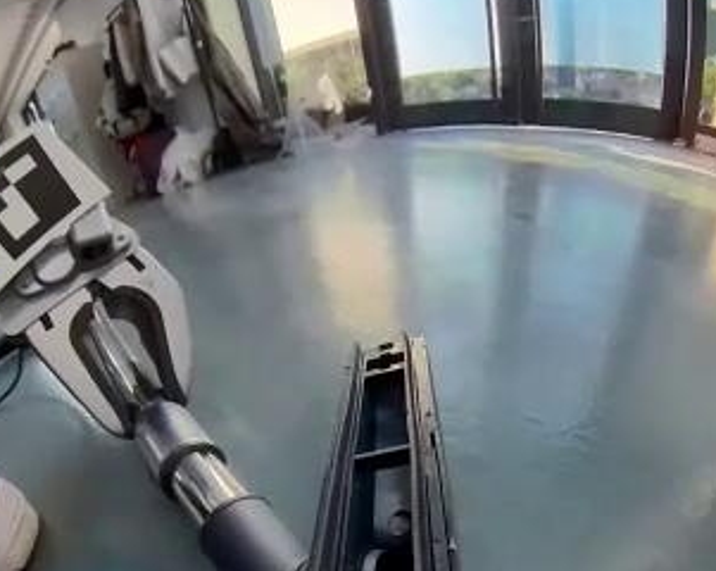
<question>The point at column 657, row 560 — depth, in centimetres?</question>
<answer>The camera is 10.4 cm from the point at column 657, row 560.</answer>
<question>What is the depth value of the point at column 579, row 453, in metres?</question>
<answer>0.172 m from the camera.</answer>
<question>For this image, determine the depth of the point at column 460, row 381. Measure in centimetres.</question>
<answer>The point at column 460, row 381 sits about 24.7 cm away.</answer>
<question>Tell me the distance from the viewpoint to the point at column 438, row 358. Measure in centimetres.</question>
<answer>27.5 cm, roughly.</answer>
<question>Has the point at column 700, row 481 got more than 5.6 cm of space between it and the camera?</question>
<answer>Yes</answer>
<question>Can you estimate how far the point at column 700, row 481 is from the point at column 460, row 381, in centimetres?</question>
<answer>Looks like 17.2 cm.</answer>
